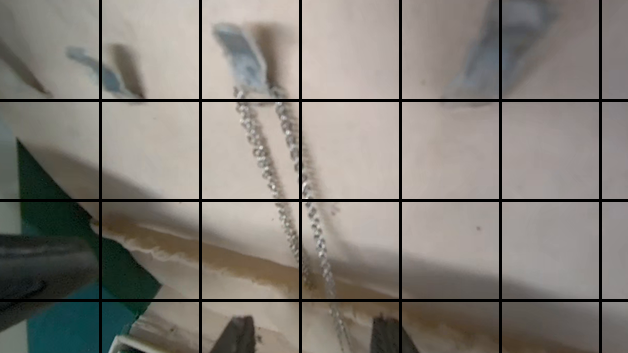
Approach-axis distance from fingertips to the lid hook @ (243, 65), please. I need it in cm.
1.1 cm
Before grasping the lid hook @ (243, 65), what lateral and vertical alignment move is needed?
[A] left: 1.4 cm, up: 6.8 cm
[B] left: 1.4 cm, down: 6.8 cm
[A]
